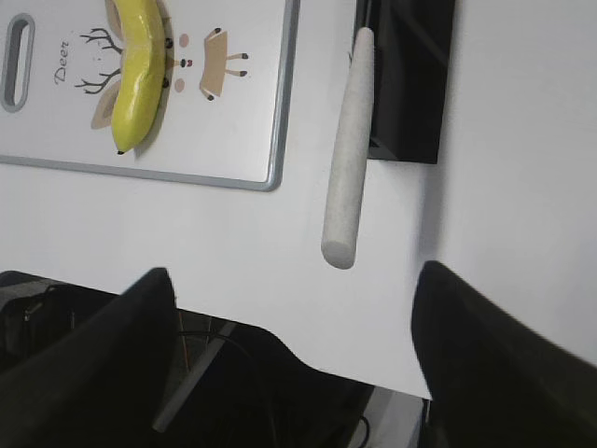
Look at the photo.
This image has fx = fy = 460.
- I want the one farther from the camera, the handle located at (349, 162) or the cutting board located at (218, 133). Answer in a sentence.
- It would be the cutting board.
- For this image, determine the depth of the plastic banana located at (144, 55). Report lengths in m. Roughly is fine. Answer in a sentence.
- That's 0.42 metres.
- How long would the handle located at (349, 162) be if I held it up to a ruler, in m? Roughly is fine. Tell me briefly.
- close to 0.13 metres
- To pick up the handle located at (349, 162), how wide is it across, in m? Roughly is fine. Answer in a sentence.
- I'd put it at 0.02 metres.
